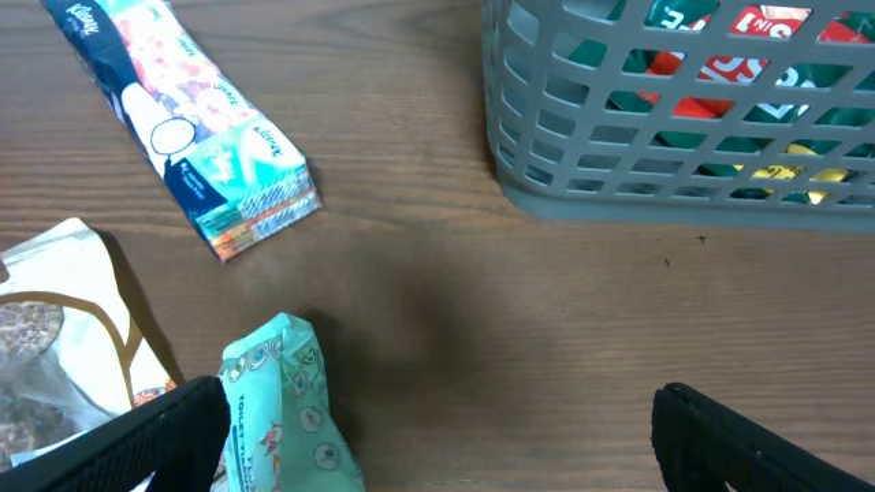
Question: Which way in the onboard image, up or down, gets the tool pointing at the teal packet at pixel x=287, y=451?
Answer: down

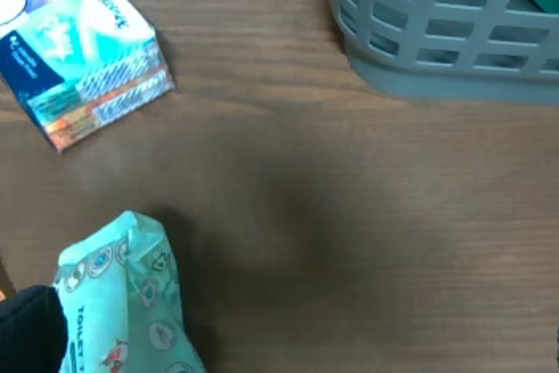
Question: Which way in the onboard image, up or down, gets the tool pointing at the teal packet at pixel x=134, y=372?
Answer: down

